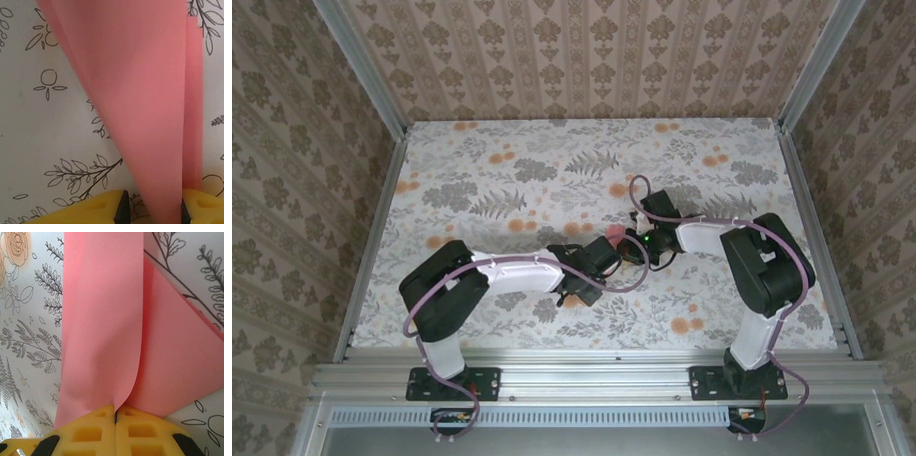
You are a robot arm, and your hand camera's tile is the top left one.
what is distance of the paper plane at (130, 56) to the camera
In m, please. Approximately 0.084m.
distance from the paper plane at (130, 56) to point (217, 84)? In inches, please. Estimated: 1.1in.
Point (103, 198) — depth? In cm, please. 8.4cm, roughly.
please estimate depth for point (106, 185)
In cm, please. 9.8cm.
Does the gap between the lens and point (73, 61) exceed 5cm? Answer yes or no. Yes
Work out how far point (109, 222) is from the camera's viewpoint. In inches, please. Its depth is about 2.8in.
